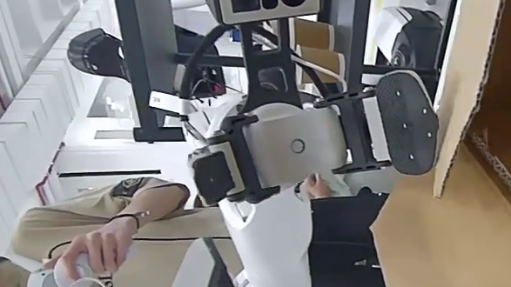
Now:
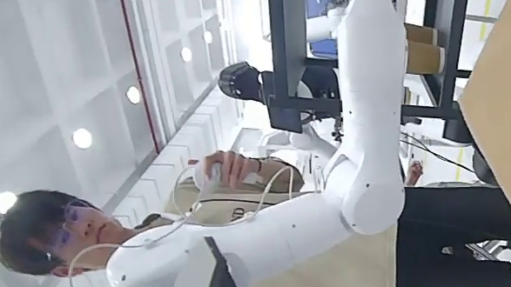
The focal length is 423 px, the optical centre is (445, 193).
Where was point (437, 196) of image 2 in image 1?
[345, 207]
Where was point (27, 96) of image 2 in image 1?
out of view
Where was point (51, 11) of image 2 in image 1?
out of view
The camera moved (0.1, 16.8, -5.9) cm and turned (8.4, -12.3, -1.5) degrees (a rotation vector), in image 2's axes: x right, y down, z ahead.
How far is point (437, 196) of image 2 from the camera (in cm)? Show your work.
In image 1: (345, 207)
Lens distortion: small
Corrected for the turn = (345, 207) rotated by (-8.4, 12.3, 1.5) degrees = (436, 267)
Shift in y = 267 - 196 = 71 px
Pixels from centre = 267 - 193 = 74 px
Depth = (focal length * move down - pixels from centre * move ahead) / shift = (423 * 16.8 - 74 * (-5.9)) / 71 = (7106.4 - (-436.6)) / 71 = 7543 / 71 = 106.2 cm
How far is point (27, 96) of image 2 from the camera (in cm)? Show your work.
In image 1: out of view, so can't triangulate
Depth by eye ≈ 297.5 cm
